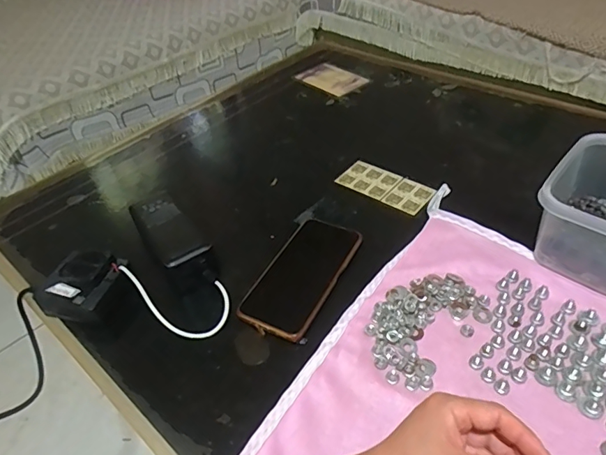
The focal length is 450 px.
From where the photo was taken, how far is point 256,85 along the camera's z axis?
0.85 metres

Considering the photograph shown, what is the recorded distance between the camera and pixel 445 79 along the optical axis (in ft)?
2.69

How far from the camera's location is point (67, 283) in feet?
1.55

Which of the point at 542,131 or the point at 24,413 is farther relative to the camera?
the point at 24,413

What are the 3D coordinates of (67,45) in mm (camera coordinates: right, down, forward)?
(-618, -476, 1184)

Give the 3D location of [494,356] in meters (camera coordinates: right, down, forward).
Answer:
(0.174, 0.117, 0.410)

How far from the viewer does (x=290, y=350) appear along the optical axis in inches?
17.21

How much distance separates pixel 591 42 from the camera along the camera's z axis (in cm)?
102.7

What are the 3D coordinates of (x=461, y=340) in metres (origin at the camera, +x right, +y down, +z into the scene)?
(0.151, 0.107, 0.430)

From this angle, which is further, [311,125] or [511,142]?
[311,125]

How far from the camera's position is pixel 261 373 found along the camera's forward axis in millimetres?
422

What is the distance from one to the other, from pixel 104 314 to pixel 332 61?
66.3cm

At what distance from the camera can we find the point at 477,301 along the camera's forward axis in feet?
1.50

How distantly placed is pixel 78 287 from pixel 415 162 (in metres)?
0.46

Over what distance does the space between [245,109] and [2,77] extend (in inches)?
26.28

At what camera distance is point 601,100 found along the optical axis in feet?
3.48

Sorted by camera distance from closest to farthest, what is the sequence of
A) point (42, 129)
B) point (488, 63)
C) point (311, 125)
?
point (311, 125) → point (42, 129) → point (488, 63)

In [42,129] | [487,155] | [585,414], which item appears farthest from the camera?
[42,129]

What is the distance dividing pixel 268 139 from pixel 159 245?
27.6 centimetres

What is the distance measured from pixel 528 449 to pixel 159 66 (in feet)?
4.17

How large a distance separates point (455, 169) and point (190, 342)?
41.2 cm

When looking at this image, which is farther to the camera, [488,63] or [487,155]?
[488,63]

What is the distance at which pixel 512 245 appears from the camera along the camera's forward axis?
509 mm
